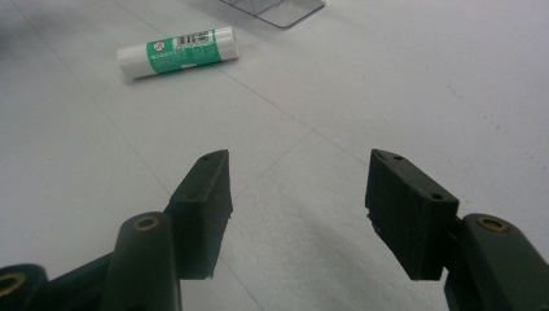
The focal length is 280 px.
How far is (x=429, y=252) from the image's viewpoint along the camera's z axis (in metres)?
0.07

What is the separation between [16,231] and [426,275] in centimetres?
21.9

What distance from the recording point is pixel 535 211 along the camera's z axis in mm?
135

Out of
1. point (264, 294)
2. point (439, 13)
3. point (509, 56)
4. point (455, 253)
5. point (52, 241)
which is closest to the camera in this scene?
point (455, 253)

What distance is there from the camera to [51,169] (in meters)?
0.20

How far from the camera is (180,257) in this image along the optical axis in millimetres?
73

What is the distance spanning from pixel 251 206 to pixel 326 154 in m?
0.06

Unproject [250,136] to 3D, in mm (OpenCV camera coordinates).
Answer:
(-16, -12, 187)

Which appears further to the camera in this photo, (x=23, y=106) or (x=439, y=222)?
(x=23, y=106)

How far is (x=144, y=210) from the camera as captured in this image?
166 mm

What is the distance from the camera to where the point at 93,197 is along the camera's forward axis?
0.578 ft

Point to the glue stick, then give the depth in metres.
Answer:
(176, 52), 0.224 metres

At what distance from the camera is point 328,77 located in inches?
8.34

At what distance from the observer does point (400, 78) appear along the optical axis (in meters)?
0.20

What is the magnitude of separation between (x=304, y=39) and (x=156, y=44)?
0.12 metres

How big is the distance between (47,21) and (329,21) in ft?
1.11

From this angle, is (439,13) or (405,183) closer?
(405,183)

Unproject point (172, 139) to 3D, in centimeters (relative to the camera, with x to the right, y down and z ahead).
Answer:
(-7.0, -1.1, 19.6)
